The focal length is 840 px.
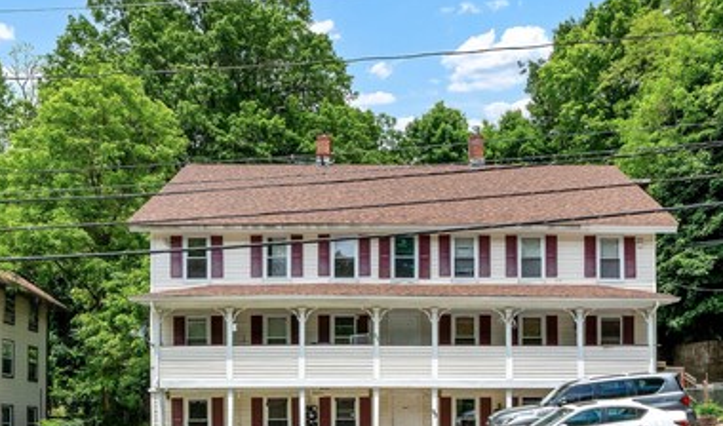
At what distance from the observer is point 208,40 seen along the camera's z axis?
51017 mm

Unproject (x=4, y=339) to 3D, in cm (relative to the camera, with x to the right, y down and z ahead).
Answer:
(-1581, 565, 3789)

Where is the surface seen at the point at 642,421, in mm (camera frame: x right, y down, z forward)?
(6060, 4495, 17600)

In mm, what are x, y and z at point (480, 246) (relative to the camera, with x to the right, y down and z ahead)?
(4056, 1136, 28363)

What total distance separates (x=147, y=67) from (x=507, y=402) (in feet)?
112

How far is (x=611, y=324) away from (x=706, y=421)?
4.37m

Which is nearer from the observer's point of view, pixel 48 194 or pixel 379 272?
pixel 379 272

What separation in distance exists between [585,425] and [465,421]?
10085 mm

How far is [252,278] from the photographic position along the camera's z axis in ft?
92.8

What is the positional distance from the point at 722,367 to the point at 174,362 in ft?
94.2

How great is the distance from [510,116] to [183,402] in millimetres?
36204

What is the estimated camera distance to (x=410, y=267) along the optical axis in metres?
28.4

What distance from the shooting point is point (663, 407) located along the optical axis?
18835 millimetres

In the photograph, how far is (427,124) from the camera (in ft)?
176

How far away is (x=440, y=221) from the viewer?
1109 inches

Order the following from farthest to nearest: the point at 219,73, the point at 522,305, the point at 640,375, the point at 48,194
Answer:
the point at 219,73 > the point at 48,194 > the point at 522,305 > the point at 640,375

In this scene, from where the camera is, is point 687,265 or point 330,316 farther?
point 687,265

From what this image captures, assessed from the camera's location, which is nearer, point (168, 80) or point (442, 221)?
point (442, 221)

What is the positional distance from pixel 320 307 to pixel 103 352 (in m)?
12.0

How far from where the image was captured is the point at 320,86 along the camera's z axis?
5526 centimetres

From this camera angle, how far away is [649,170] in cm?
4299

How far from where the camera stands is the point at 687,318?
41093 mm

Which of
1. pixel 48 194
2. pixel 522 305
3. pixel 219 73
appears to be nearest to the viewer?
pixel 522 305
